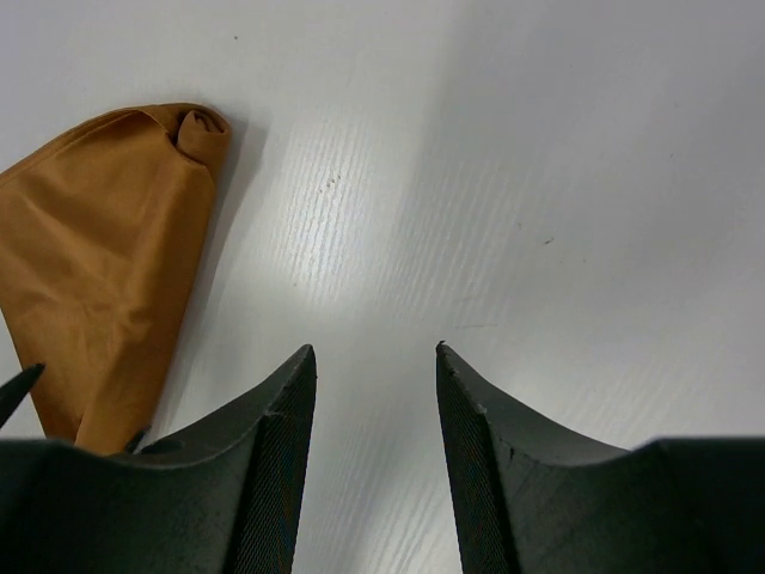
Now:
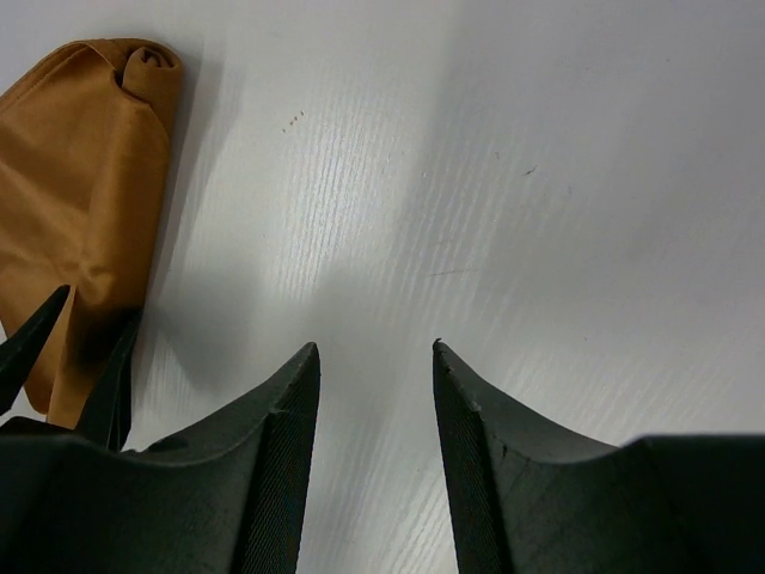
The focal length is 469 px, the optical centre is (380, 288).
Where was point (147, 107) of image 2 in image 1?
[203, 168]
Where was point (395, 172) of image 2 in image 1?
[424, 233]
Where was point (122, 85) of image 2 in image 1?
[178, 147]
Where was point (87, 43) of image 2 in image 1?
[141, 109]
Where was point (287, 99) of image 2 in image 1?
[326, 165]
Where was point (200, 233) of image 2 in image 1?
[234, 280]
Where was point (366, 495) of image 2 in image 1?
[385, 527]
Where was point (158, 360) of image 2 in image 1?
[182, 397]
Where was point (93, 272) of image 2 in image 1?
[131, 314]
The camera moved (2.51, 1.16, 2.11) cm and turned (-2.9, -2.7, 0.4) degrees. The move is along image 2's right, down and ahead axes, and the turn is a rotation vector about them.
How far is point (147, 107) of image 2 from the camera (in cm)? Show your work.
In image 1: (203, 168)
Lens distortion: small
Corrected for the turn = (203, 168) rotated by (2.9, 2.7, -0.4) degrees = (225, 146)
Disparity in x = 225 − 147 = 78 px
Pixels from centre = 225 − 380 = -155 px
Depth = (focal length × move right − pixels from centre × move ahead) ÷ disparity = (469 × 2.51 − (-155) × 2.11) ÷ 78 = (1177.19 − (-327.05)) ÷ 78 = 1504.24 ÷ 78 = 19.3 cm
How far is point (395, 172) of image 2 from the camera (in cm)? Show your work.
In image 1: (424, 233)
Lens distortion: small
Corrected for the turn = (424, 233) rotated by (2.9, 2.7, -0.4) degrees = (446, 208)
Disparity in x = 446 − 395 = 51 px
Pixels from centre = 446 − 380 = 66 px
Depth = (focal length × move right − pixels from centre × move ahead) ÷ disparity = (469 × 2.51 − 66 × 2.11) ÷ 51 = (1177.19 − 139.26) ÷ 51 = 1037.93 ÷ 51 = 20.4 cm
